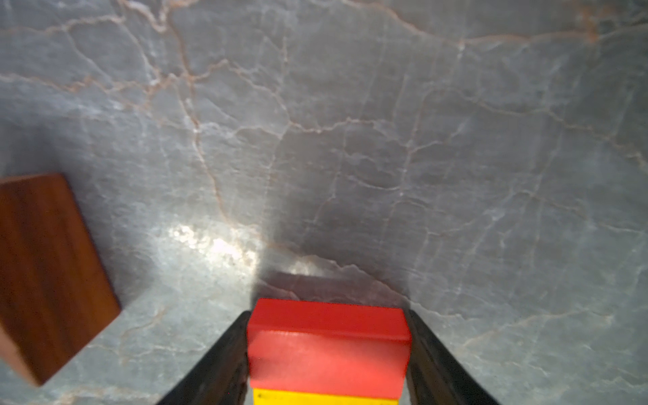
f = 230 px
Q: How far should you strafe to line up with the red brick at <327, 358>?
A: right: 1 mm
